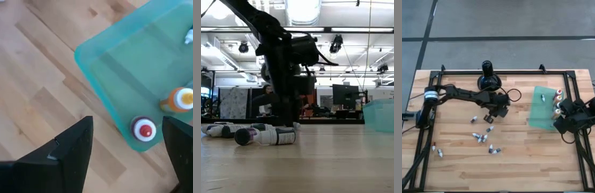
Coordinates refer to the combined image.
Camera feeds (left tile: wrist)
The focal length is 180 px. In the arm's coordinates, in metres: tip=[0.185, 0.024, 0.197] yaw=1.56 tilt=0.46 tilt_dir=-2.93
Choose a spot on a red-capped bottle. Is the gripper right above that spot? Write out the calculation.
Red-capped bottle: pixel (145, 128)
Where the gripper would land: (133, 115)
Offset right in the image ≈ 0.016 m
Offset up in the image ≈ -0.014 m
Image right, in the arm's axes = (cos(yaw), sin(yaw)) = (cos(1.56), sin(1.56)) = (0.011, 1.000)
Image up, in the arm's axes = (-sin(yaw), cos(yaw)) = (-1.000, 0.011)
Move = offset right × image right + offset up × image up = 0.016 × (0.011, 1.000) + (-0.014) × (-1.000, 0.011) = (0.014, 0.016) m
Target = tip + move = (0.185, 0.024) + (0.014, 0.016) = (0.199, 0.040) m
Length of the move = √(0.014² + 0.016²) = 0.021 m
Lined up (within 0.02 m)? 0.021 ≥ 0.02, so no
